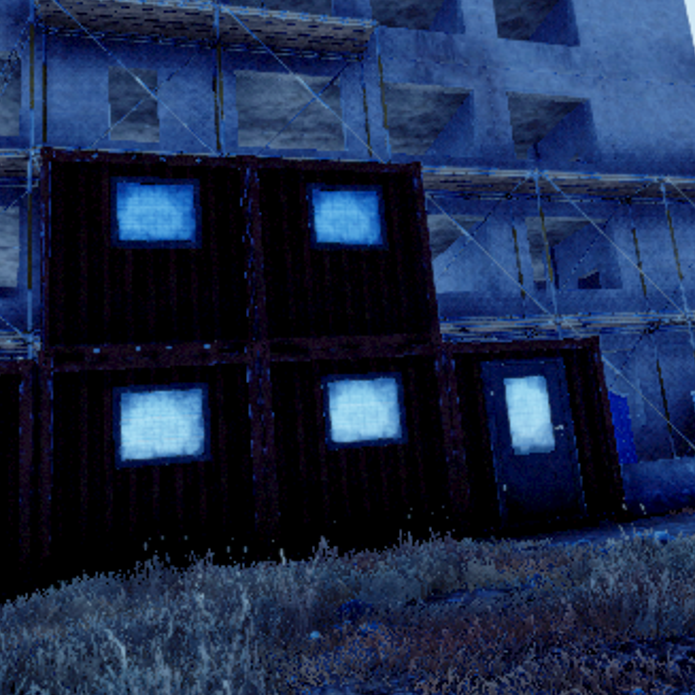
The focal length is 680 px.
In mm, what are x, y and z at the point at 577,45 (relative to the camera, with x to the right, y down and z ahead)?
(7431, -9734, 21186)

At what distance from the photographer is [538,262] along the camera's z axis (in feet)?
84.2

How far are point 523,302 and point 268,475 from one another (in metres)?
12.1

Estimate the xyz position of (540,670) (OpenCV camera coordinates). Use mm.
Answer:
(949, 1557, 3302)

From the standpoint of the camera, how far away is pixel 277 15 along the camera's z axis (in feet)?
54.5

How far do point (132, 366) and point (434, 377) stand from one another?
380cm

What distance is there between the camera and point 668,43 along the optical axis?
21.9m

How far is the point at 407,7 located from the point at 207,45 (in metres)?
8.35

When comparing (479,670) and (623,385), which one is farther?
(623,385)

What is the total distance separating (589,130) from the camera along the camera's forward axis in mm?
20766

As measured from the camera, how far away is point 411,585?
5.34 meters

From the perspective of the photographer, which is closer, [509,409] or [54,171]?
[54,171]

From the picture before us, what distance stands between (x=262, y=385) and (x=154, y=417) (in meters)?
1.30

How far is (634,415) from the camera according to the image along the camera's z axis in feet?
65.6

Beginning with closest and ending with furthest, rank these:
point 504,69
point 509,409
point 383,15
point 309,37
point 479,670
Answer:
point 479,670 < point 509,409 < point 309,37 < point 504,69 < point 383,15

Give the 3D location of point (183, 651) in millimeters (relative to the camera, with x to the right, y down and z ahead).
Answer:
(-943, 1772, 4103)

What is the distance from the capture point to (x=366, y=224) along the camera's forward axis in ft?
30.3

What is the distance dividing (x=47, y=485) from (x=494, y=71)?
57.7 ft

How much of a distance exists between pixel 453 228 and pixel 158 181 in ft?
45.4

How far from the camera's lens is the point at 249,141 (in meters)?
22.8

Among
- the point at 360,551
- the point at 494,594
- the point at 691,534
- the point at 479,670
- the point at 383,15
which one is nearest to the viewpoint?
the point at 479,670

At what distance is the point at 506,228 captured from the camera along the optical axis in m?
19.0

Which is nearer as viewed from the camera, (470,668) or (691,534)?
(470,668)
